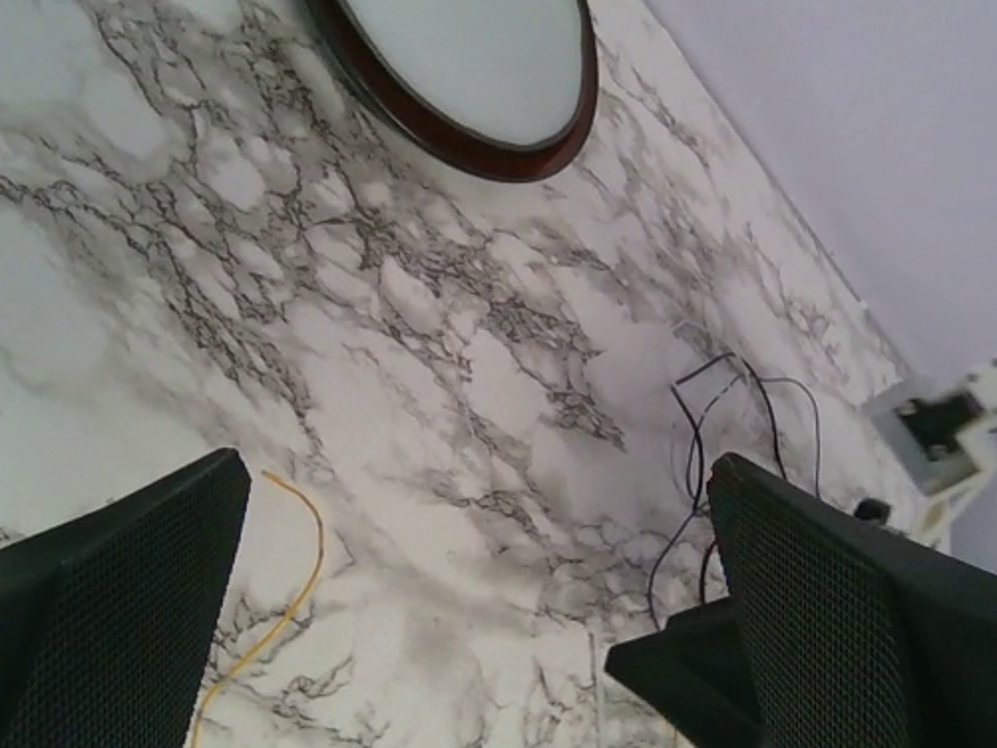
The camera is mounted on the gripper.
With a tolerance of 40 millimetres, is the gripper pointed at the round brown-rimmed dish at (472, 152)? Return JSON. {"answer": false}
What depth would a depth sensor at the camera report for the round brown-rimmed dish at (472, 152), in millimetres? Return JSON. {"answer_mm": 353}
